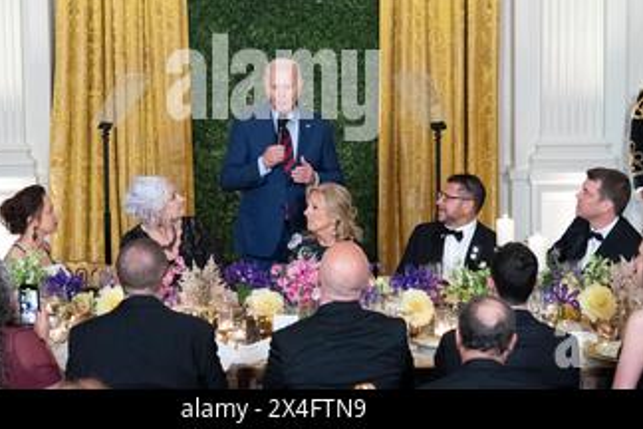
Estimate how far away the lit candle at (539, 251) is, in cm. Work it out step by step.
Endpoints: (529, 235), (544, 266)
Physical span ≈ 13.4 cm
Apparent span = √((544 − 529)² + (266 − 235)²) = 34 px
Focal length ≈ 1450 px
Distance = focal length × physical span / apparent span = 1450 × 13.4 / 34 = 571.5 cm
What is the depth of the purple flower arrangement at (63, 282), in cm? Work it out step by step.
Endpoints: (42, 284), (84, 284)
Physical span ≈ 16.7 cm
Apparent span = 84 − 42 = 42 px
Distance = focal length × physical span / apparent span = 1450 × 16.7 / 42 = 576.5 cm
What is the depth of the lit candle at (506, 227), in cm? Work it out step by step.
Endpoints: (504, 213), (505, 243)
Physical span ≈ 11.9 cm
Apparent span = √((505 − 504)² + (243 − 213)²) = 30 px
Distance = focal length × physical span / apparent span = 1450 × 11.9 / 30 = 575.2 cm
